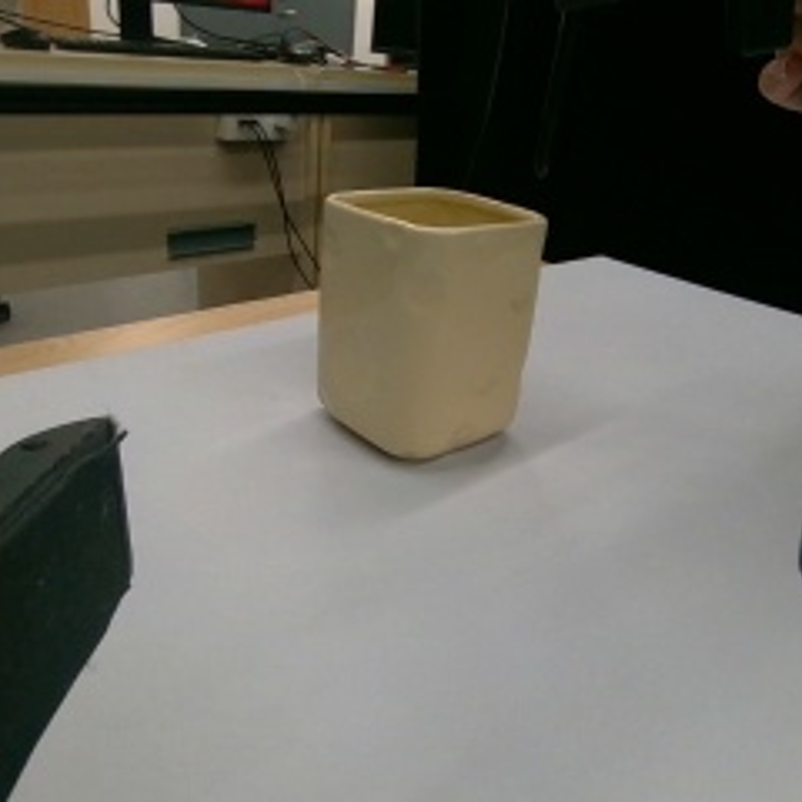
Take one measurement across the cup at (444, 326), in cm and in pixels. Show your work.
Physical span: about 9.9 cm
Edge pixels: (318, 309), (530, 339)
Span in the image = sqrt((530 - 318)^2 + (339 - 309)^2) = 214 px
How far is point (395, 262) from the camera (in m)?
0.292
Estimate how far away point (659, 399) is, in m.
0.421
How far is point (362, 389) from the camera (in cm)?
32.9
